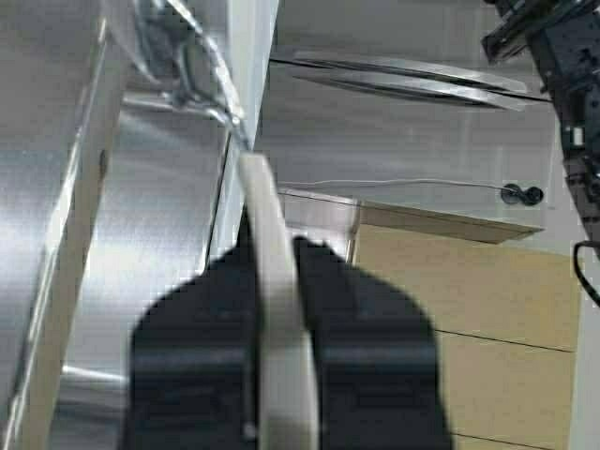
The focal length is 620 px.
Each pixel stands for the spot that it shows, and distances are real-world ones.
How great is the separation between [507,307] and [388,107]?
541mm

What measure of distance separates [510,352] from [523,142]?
47.7cm

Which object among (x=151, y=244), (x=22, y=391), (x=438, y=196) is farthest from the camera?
(x=438, y=196)

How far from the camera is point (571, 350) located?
1413 millimetres

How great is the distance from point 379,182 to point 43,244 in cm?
109.3

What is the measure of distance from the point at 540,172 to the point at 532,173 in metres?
0.02

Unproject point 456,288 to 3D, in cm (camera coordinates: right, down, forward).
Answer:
(36.7, 10.4, 146.9)

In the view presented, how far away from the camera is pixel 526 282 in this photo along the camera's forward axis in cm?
145.7

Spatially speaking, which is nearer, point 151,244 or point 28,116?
point 28,116

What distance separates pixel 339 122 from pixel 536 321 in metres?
0.64

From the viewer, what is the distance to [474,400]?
1416 millimetres

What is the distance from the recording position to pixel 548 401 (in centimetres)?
140.4

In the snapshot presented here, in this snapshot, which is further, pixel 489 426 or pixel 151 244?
pixel 489 426

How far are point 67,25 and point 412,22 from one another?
3.941ft

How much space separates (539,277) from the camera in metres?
1.46

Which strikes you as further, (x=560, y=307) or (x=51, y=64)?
(x=560, y=307)

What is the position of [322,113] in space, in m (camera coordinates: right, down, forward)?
(0.048, -0.295, 1.406)

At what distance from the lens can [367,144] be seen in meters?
1.38

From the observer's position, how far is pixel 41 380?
1.087ft

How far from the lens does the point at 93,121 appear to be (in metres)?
0.35

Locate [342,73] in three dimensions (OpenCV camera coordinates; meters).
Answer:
(0.095, -0.388, 1.412)

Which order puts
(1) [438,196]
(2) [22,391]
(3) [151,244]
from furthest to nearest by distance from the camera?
(1) [438,196]
(3) [151,244]
(2) [22,391]

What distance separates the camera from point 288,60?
4.688ft
